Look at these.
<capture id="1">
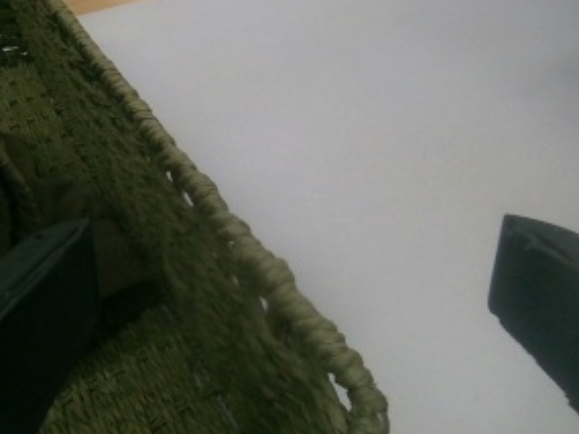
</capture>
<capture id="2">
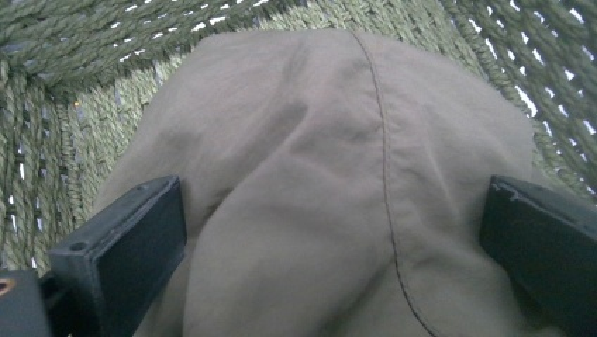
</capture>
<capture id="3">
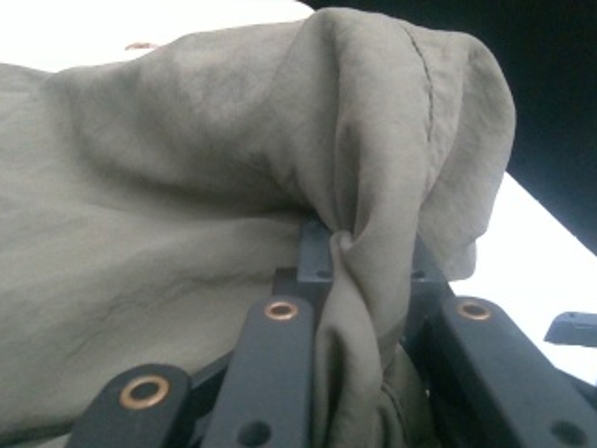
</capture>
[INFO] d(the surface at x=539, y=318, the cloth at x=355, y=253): 28.3 cm
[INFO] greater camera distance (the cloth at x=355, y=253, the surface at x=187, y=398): the cloth at x=355, y=253
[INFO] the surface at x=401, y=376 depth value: 7.4 cm
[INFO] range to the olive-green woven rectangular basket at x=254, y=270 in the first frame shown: 10.1 cm
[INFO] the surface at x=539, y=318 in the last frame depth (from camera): 29.6 cm
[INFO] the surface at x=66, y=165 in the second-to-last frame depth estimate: 17.7 cm
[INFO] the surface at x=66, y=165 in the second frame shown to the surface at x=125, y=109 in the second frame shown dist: 4.6 cm
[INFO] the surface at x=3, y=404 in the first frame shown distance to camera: 5.7 cm
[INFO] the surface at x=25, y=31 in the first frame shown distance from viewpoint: 29.5 cm
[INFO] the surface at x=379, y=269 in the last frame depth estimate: 7.6 cm
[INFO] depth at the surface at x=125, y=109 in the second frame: 18.6 cm
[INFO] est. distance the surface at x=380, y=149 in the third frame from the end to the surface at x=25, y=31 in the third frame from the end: 26.7 cm
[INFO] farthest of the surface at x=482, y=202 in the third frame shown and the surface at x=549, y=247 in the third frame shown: the surface at x=549, y=247 in the third frame shown
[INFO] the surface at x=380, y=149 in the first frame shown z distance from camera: 31.6 cm
